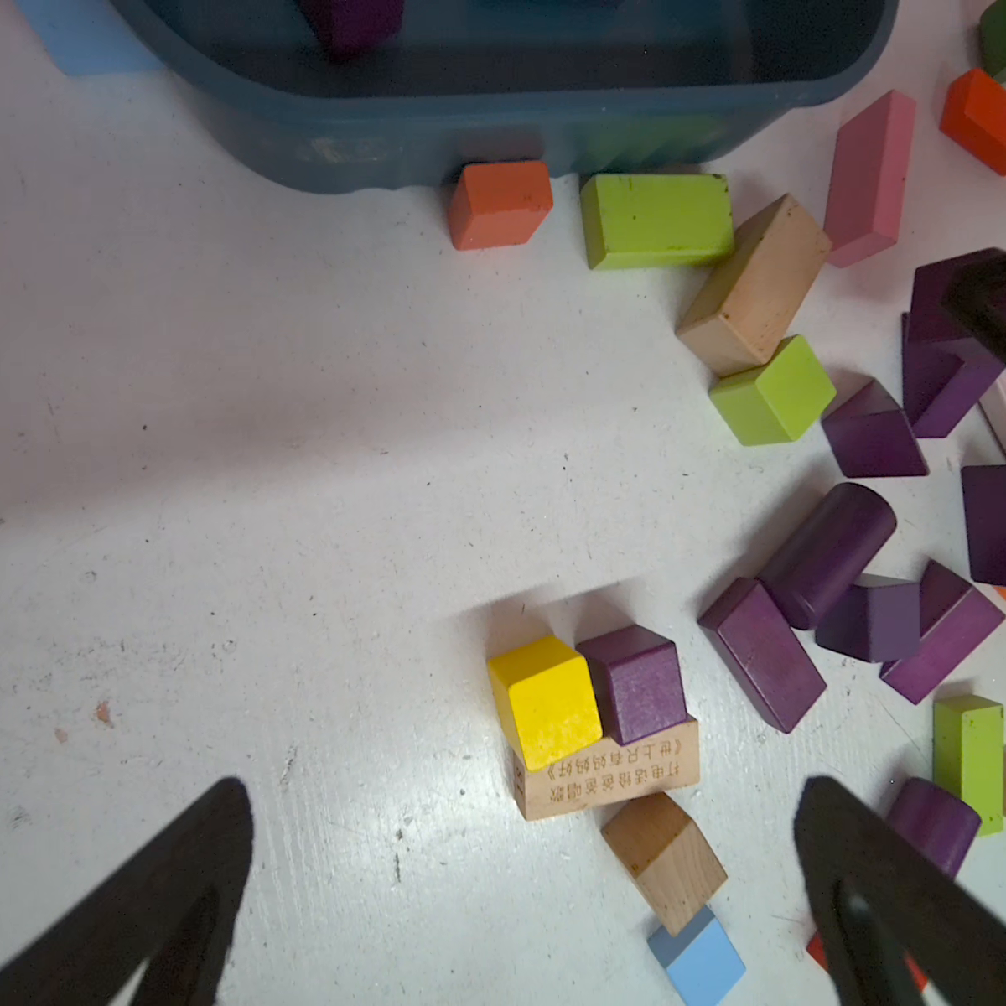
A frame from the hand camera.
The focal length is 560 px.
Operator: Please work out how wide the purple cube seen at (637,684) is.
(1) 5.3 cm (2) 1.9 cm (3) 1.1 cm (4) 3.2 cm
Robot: (4) 3.2 cm
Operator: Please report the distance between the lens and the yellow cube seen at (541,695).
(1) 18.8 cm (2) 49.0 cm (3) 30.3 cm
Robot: (1) 18.8 cm
